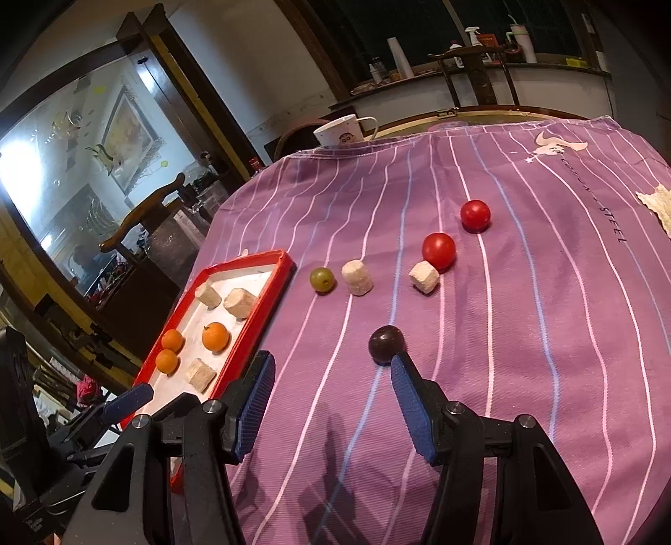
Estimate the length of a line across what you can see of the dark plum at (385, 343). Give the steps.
Actual size ≈ 2.7 cm
Opposite edges: (371, 356), (401, 331)
Apparent size = √((401 - 371)² + (356 - 331)²) = 39 px
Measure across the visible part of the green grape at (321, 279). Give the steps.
Actual size ≈ 2.9 cm
Opposite edges: (315, 268), (330, 292)
Apparent size = √((330 - 315)² + (292 - 268)²) = 28 px
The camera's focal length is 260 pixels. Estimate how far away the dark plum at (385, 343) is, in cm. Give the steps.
Distance from the camera = focal length × actual size / apparent size = 260 × 2.7 / 39 = 18.0 cm
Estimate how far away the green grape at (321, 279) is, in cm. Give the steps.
Distance from the camera = focal length × actual size / apparent size = 260 × 2.9 / 28 = 26.9 cm
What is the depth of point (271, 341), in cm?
25.0
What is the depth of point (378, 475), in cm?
12.4
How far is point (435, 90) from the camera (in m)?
1.06
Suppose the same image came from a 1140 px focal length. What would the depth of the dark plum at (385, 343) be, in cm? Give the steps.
Distance from the camera = focal length × actual size / apparent size = 1140 × 2.7 / 39 = 78.9 cm
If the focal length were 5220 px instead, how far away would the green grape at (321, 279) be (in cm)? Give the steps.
Distance from the camera = focal length × actual size / apparent size = 5220 × 2.9 / 28 = 540.6 cm
